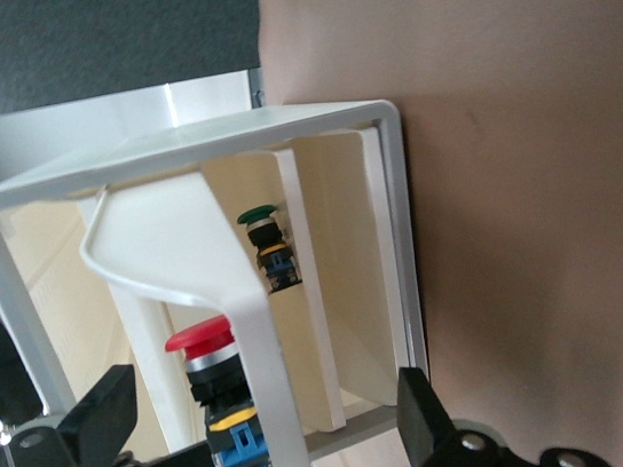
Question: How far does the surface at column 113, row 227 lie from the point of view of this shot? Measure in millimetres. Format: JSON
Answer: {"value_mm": 208}

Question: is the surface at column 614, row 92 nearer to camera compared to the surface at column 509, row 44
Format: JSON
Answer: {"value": true}

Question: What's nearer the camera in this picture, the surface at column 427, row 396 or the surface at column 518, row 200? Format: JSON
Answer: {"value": "surface at column 427, row 396"}

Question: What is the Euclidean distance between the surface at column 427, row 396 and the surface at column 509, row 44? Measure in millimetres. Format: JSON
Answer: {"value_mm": 173}

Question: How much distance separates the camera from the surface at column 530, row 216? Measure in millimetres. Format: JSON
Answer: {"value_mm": 230}

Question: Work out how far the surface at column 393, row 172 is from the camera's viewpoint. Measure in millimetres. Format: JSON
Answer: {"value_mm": 335}

